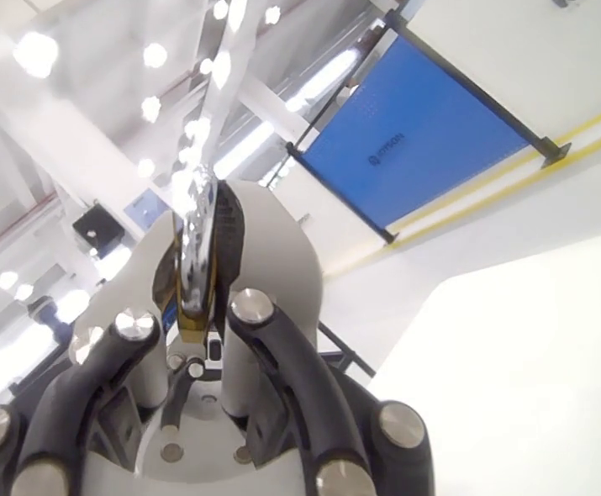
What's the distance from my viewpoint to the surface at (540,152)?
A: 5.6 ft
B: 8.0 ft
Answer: B
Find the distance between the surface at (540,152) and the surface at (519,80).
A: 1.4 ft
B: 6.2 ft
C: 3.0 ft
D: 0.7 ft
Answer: A
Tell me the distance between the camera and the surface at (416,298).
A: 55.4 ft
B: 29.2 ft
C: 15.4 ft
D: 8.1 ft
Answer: D
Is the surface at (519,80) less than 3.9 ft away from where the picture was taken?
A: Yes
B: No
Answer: B
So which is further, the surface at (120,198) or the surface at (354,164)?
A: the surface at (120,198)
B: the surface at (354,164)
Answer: A
